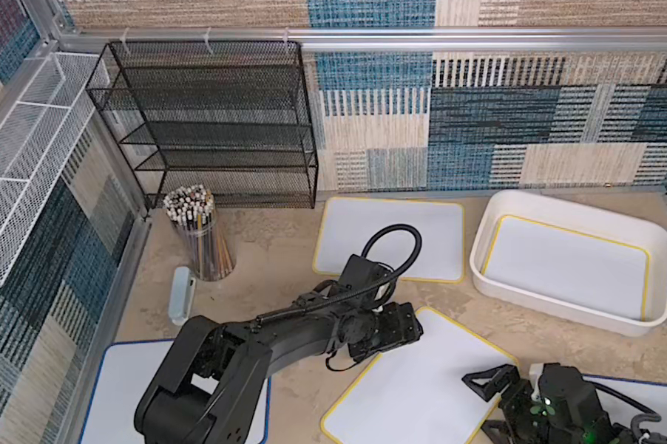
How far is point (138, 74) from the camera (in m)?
1.026
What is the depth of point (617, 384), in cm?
94.8
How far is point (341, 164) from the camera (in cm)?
120.7
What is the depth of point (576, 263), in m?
1.108
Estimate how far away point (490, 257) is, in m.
1.114
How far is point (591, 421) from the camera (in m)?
0.693
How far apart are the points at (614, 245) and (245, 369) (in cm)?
84.7
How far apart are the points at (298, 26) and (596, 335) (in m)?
0.753
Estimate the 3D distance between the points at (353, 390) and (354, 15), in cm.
63.6
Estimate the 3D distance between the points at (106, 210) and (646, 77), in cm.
109.6
